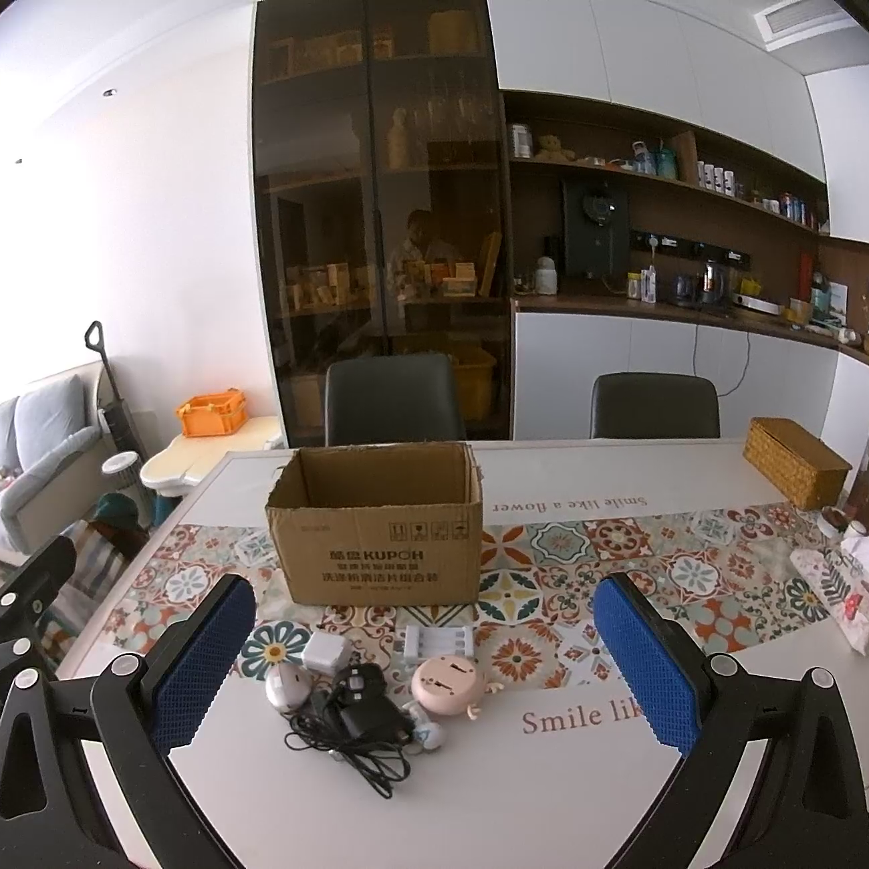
Operator: Would a computed width ratio of the white charger cube at column 326, row 653 over the cardboard box at column 367, row 526 above one be a mistake? Format: JSON
Robot: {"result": "yes"}
Operator: If an opening were sized for the white charger cube at column 326, row 653 but the cardboard box at column 367, row 526 needed to pass through, would it be too wide or too narrow? Format: JSON
Robot: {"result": "too narrow"}
